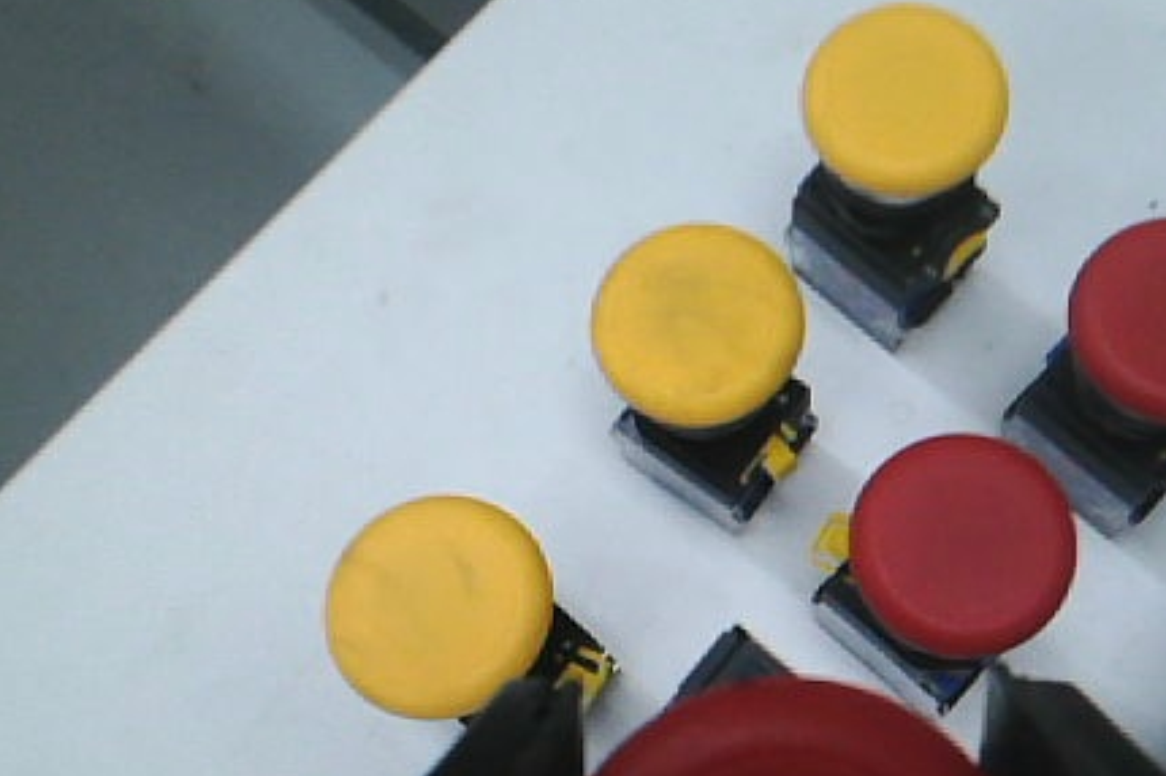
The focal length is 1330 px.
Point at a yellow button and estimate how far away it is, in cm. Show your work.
Location: (440, 590)
Edge pixels: (326, 607), (551, 607)
Size in the image = 551 - 326 = 225 px
Physical size ≈ 3.7 cm
Depth = focal length * physical size / size in the image = 1330 * 3.7 / 225 = 21.9 cm
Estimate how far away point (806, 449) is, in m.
0.306
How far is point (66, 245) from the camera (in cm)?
115.2
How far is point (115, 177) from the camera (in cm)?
117.2
